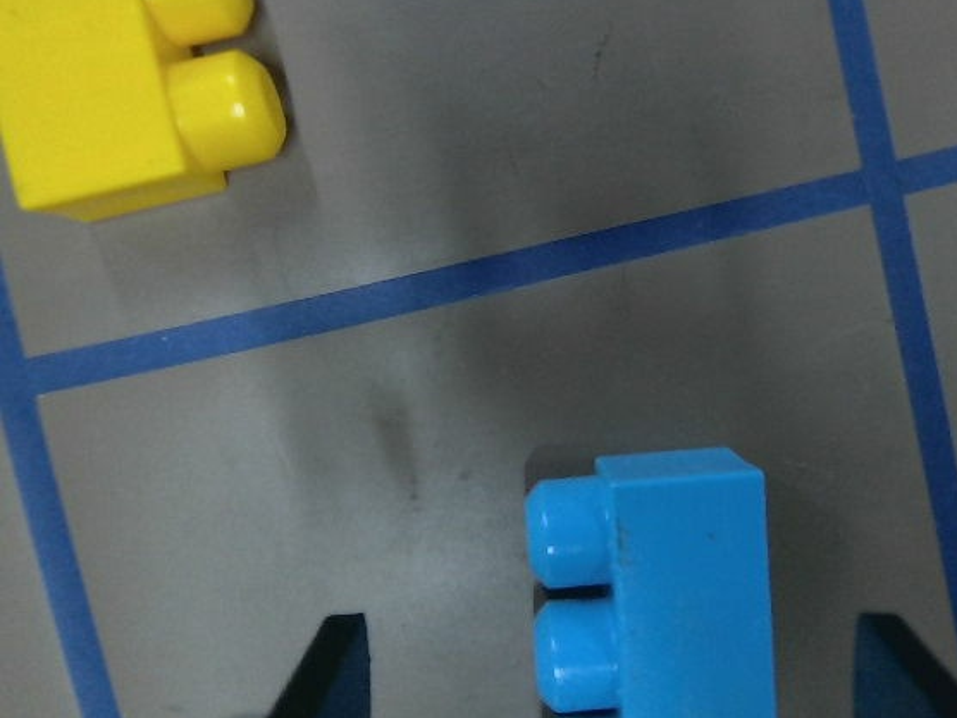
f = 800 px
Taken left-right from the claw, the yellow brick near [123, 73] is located 10.9 cm left.
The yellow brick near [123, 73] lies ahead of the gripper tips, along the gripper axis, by 2.9 cm.
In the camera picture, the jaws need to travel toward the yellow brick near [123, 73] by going up.
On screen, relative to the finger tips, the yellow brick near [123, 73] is higher.
